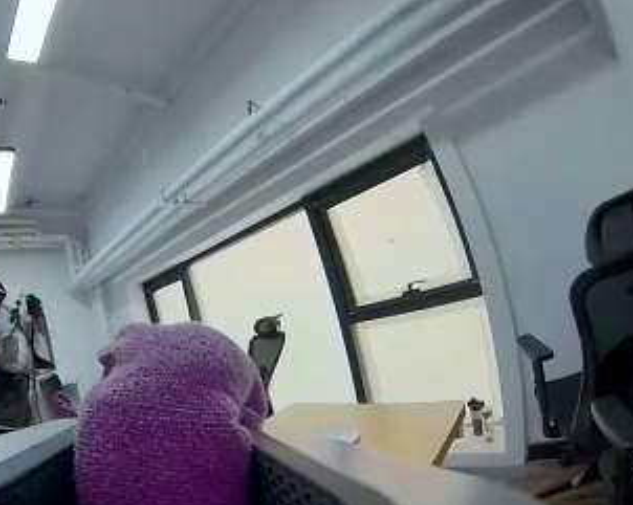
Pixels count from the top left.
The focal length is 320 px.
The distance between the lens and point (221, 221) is 251.1 centimetres.
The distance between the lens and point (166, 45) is 212.4 centimetres.
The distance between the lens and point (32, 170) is 251.3 centimetres.
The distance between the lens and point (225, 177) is 205.5 centimetres.
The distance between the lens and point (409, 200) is 210.8 centimetres.
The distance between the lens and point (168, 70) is 235.5 centimetres.
